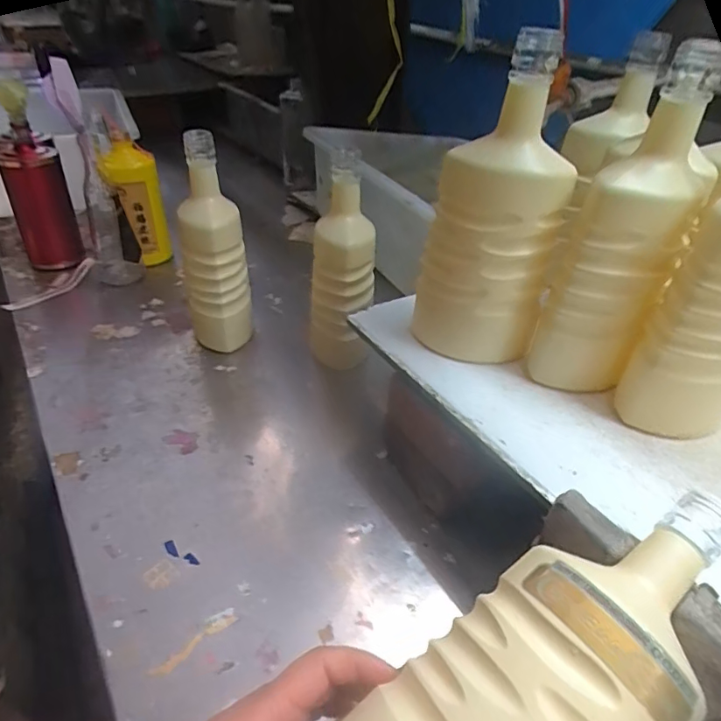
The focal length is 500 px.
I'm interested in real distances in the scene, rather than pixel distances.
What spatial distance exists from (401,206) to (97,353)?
41.6cm

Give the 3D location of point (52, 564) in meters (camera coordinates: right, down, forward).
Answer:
(-0.587, 0.389, 0.959)

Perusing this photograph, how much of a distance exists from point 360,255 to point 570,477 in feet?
1.018

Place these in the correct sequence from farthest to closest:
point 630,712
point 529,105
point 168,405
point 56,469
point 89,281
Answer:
point 89,281, point 168,405, point 56,469, point 529,105, point 630,712

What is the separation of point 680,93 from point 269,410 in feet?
1.519

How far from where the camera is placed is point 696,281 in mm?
339

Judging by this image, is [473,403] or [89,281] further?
[89,281]

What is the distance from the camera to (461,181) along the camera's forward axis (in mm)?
385

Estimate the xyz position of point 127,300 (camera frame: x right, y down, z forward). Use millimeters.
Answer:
(-329, -85, 711)

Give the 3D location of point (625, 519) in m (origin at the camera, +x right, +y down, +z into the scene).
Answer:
(0.179, 0.107, 0.340)

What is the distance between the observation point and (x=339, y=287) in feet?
1.871

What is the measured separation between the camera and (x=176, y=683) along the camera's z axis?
35.1 cm

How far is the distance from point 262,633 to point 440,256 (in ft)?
1.078

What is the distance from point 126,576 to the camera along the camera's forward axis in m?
0.408

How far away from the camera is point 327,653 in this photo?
0.275 m

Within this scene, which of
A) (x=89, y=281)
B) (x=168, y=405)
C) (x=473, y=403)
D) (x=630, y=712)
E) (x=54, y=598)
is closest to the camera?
(x=630, y=712)

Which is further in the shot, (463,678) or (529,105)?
(529,105)

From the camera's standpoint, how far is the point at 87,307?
686mm

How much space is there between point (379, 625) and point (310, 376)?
1.058 ft

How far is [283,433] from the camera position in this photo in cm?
55.0

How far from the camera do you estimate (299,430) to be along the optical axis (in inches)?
21.94

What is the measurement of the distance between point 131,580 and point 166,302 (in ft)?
1.379
